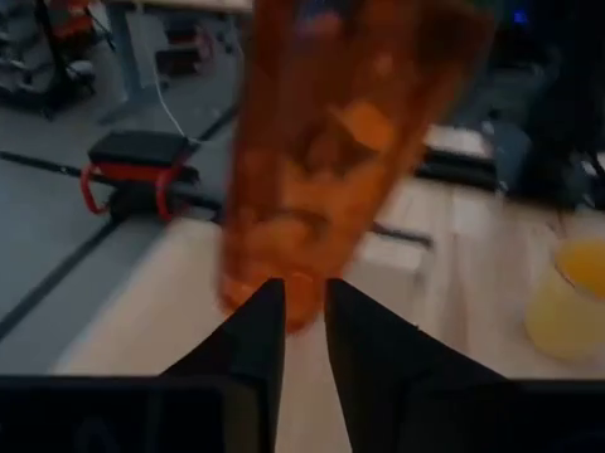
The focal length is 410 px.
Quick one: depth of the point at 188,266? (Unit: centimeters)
29.6 centimeters
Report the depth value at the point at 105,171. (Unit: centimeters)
172.6 centimeters
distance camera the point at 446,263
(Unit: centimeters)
51.7 centimeters
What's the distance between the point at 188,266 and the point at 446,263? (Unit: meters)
0.344 meters
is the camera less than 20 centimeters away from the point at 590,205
no
